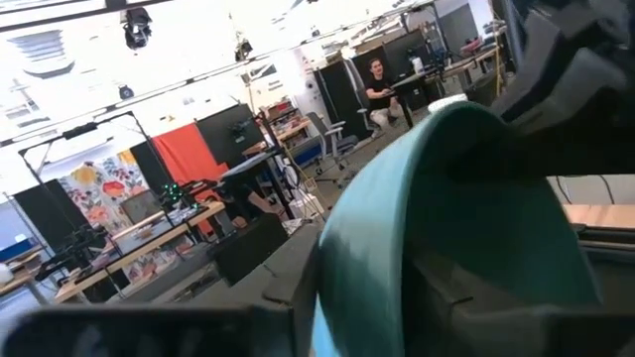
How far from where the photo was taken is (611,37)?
0.129 metres

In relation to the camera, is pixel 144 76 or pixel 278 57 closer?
pixel 144 76

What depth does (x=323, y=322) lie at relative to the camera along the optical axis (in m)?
0.093

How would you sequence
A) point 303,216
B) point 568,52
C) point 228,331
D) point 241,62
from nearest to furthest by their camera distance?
point 228,331 → point 568,52 → point 303,216 → point 241,62

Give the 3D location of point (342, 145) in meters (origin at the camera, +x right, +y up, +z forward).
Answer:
(0.324, 0.526, 4.664)

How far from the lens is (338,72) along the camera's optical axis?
524.9 cm

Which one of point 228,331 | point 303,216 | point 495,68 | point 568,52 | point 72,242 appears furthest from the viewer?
point 495,68

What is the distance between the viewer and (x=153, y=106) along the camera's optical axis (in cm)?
441.1

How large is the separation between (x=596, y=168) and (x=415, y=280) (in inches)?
4.58

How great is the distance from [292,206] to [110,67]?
299.5cm

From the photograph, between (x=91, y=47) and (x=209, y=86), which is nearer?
(x=91, y=47)

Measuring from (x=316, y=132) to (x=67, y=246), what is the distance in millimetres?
3025

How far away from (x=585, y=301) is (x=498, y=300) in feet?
0.422

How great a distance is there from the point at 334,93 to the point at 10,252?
5.132 metres

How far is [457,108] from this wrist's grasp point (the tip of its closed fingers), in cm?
6.1

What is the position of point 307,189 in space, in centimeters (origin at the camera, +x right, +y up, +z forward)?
(-15.4, -9.6, 372.4)

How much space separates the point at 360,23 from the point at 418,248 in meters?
5.940

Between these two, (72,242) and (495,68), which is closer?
(72,242)

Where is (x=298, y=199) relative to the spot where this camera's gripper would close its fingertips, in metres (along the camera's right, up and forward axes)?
(-0.258, -0.184, 3.491)

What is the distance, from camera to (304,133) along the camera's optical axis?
189.19 inches

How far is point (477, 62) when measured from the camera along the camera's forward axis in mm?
4259

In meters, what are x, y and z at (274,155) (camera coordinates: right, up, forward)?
(-0.456, 0.262, 3.193)

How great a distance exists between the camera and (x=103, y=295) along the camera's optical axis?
7.844ft

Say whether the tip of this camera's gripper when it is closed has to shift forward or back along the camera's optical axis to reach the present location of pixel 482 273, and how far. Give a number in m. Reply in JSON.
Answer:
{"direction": "forward", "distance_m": 0.048}

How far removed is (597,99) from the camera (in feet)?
0.398

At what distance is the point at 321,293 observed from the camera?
95 millimetres

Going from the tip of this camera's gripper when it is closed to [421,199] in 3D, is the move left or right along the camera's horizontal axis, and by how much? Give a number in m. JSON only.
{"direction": "right", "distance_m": 0.038}
